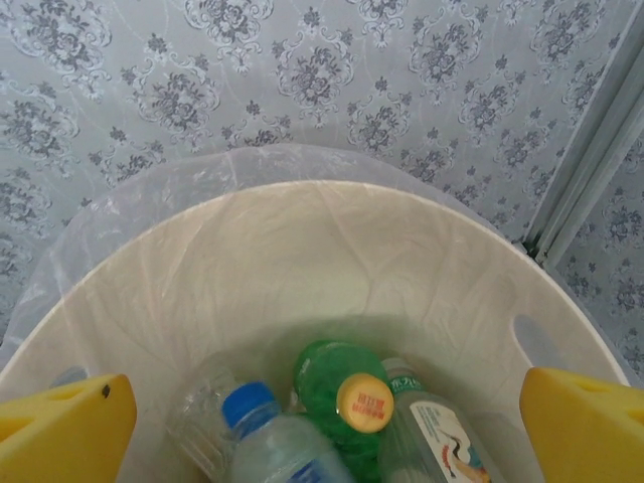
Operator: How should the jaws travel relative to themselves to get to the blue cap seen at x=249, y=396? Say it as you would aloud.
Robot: Left by two inches, down by five inches and forward by four inches.
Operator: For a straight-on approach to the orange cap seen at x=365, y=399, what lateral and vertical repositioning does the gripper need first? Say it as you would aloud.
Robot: Right by one inch and down by four inches.
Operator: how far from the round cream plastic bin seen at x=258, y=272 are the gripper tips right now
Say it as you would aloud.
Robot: Seven inches.
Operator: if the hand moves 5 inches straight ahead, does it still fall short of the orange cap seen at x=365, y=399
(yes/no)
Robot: No.
